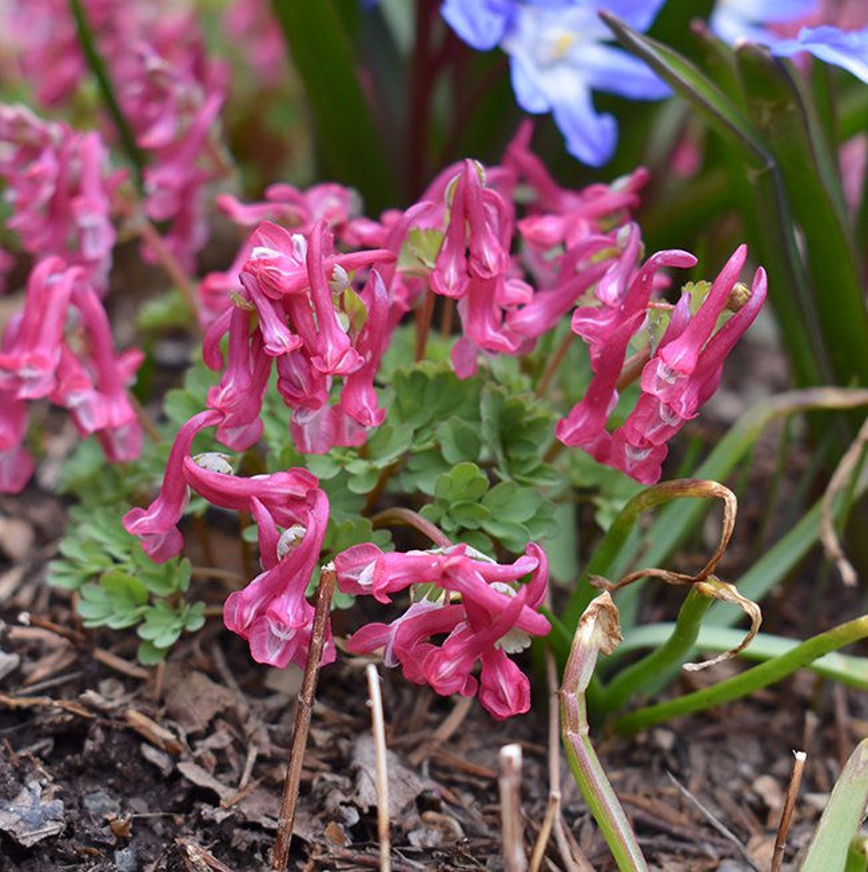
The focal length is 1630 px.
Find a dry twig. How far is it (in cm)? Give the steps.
Location: (381, 763)
Endpoints: (373, 664), (386, 869)
Size in pixels = √((386 - 373)² + (869 - 664)²) = 205 px
Real size ≈ 2.7 cm
Distance = focal length · real size / size in pixels = 1630 · 2.7 / 205 = 21.5 cm
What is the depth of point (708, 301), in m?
0.218
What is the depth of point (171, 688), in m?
0.255
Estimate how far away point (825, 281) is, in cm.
28.6
